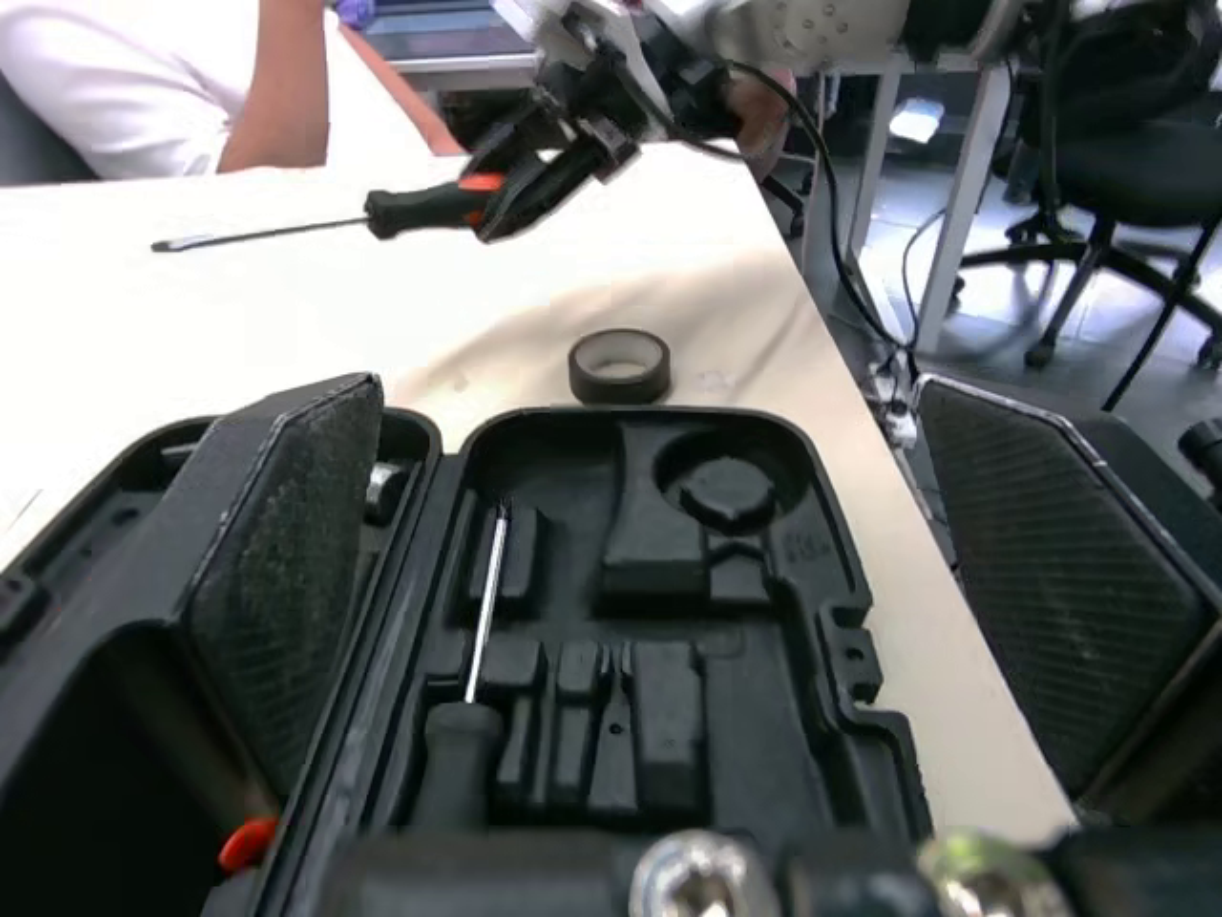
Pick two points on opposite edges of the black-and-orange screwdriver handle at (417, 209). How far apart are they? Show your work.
Actual size ≈ 5.4 cm
Endpoints: (368, 218), (489, 198)
Size in pixels = √((489 - 368)² + (218 - 198)²) = 123 px
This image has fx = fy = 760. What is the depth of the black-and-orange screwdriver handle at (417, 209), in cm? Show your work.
Depth = focal length × actual size / size in pixels = 760 × 5.4 / 123 = 33.4 cm
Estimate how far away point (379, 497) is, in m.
0.281
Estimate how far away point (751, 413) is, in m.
0.291
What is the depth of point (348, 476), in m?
0.086
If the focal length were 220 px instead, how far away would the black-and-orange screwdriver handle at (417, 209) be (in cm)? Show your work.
Depth = focal length × actual size / size in pixels = 220 × 5.4 / 123 = 9.7 cm
